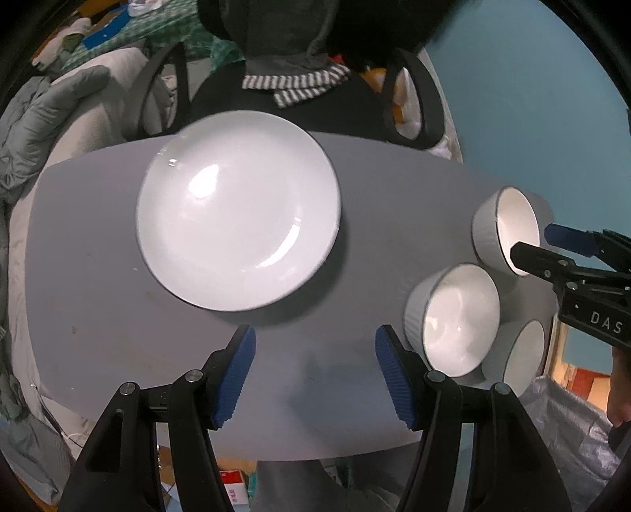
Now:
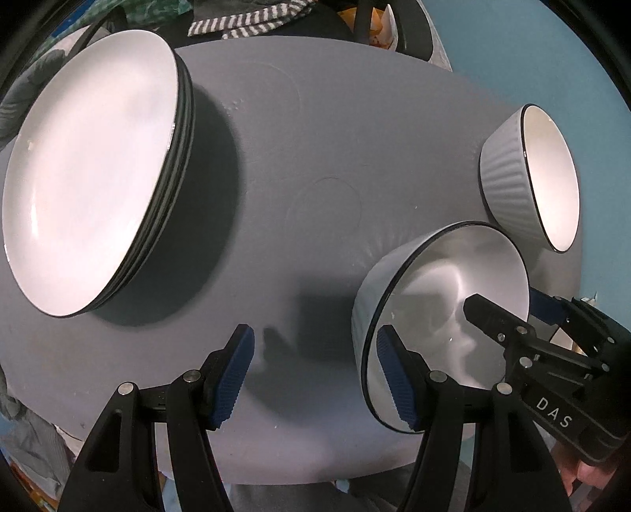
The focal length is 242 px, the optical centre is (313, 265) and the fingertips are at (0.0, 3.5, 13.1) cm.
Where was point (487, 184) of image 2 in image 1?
[477, 239]
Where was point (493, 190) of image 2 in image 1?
[480, 243]
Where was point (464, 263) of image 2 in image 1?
[464, 289]
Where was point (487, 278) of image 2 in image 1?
[476, 299]
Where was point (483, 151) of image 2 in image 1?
[474, 218]
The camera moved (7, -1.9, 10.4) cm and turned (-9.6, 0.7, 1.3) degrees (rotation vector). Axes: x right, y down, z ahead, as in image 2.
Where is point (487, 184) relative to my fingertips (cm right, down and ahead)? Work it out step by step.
In image 1: (477, 239)
Lens distortion: too large to triangulate
Depth ≈ 12.7 cm
Right of the camera ≈ 12.0 cm
Down from the camera ≈ -5.5 cm
From the fingertips = (right, down, depth) − fingertips = (12.0, -5.5, 12.7) − (0.0, 3.5, 13.1) = (12.0, -9.0, -0.4) cm
Between the fingers? no
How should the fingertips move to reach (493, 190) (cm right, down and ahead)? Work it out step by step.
In image 1: (480, 243)
Lens distortion: too large to triangulate
Depth ≈ 12.3 cm
Right of the camera ≈ 12.1 cm
Down from the camera ≈ -5.0 cm
From the fingertips = (right, down, depth) − fingertips = (12.1, -5.0, 12.3) − (0.0, 3.5, 13.1) = (12.1, -8.5, -0.8) cm
Between the fingers? no
